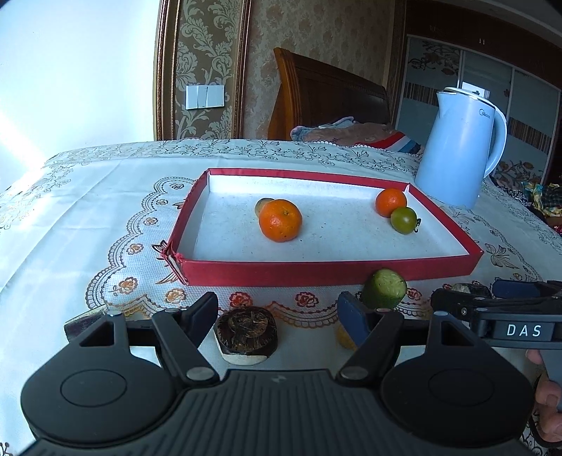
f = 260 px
Let's figure out how wide the dark brown chunk is. -> 38 millimeters
Can you estimate how far the red-walled tray @ (330, 271) is from the light blue kettle @ (460, 147)? -> 405 millimeters
In three-dimensional space, how far apart are the wooden headboard @ (330, 95) and the green tomato @ (403, 220)? -> 1383 millimeters
